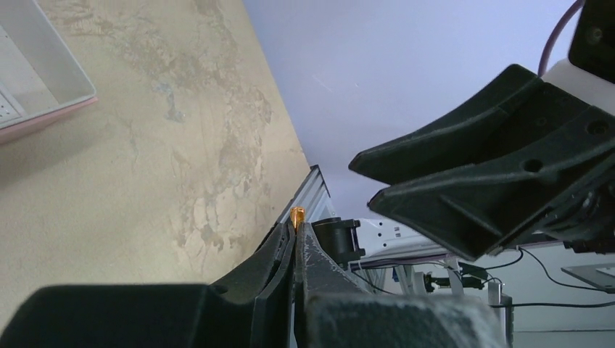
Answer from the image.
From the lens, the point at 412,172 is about 0.20 m away.
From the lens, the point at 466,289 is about 0.79 m away.
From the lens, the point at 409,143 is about 0.18 m away.
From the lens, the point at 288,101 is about 0.77 m away.
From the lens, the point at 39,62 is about 0.24 m away.
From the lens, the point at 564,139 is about 0.15 m away.
